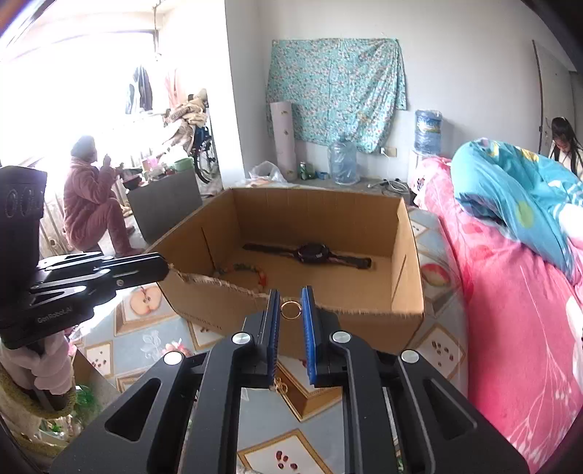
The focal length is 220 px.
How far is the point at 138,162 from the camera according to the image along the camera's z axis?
2.172 metres

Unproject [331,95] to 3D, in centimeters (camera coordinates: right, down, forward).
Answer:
(40.0, -137.9, 178.0)

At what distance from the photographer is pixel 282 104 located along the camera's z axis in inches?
71.49

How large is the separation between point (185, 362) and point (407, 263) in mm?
230

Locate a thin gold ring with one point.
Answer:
[290, 310]

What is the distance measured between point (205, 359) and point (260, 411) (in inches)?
6.71

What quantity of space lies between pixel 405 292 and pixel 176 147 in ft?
6.523

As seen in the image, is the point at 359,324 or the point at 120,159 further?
the point at 120,159

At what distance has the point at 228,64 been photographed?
1.374 meters

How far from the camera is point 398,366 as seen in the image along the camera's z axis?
0.205 feet

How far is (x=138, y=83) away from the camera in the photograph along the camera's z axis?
4.727 ft

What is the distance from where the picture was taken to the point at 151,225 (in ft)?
4.849

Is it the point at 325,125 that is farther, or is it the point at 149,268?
the point at 325,125

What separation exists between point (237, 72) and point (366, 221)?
1.904 meters

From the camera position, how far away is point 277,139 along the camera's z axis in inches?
79.12

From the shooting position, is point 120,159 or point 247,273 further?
point 120,159

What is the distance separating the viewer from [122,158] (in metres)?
1.947

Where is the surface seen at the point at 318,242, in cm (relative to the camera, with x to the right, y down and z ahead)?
(5.2, 0.3, 39.7)
